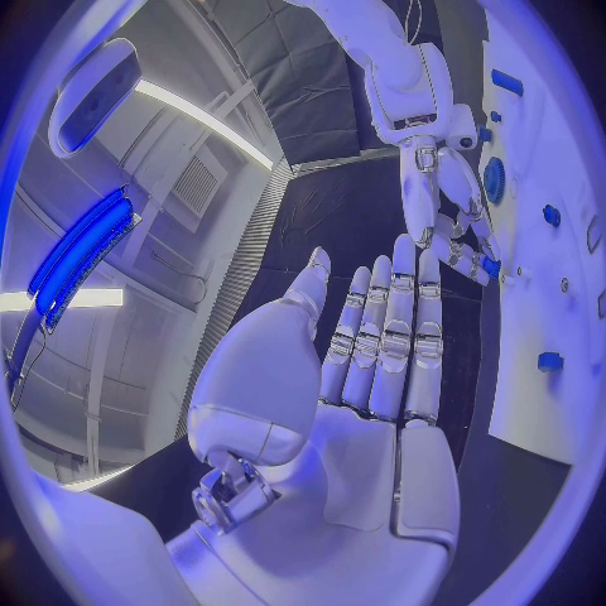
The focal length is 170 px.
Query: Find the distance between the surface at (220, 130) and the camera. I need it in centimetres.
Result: I'd say 106.6 cm.
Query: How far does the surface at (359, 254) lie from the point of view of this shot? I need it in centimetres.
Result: It's roughly 86.7 cm from the lens.
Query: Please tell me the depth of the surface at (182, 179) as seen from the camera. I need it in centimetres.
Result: Looks like 142.2 cm.
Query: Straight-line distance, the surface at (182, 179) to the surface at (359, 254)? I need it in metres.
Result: Looks like 1.976 m.
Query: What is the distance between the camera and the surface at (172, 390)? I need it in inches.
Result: It's roughly 51.8 in from the lens.
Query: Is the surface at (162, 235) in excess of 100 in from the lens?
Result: no
